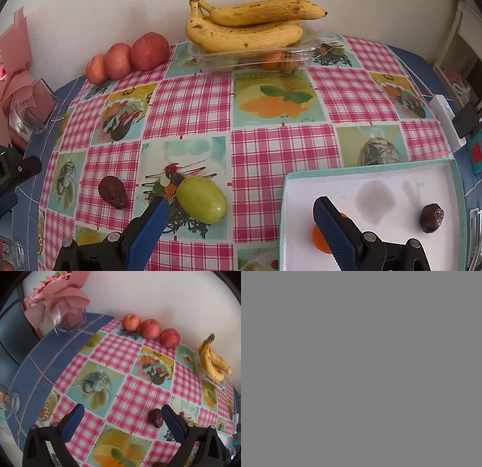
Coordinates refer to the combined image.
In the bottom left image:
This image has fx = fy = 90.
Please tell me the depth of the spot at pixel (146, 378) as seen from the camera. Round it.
Around 0.22 metres
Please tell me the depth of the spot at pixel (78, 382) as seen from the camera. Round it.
Around 0.21 metres
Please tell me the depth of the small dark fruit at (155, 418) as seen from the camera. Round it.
Around 0.16 metres
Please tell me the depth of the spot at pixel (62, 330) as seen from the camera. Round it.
Around 0.30 metres
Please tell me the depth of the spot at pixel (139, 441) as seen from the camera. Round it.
Around 0.16 metres
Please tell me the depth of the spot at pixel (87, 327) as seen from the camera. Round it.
Around 0.31 metres
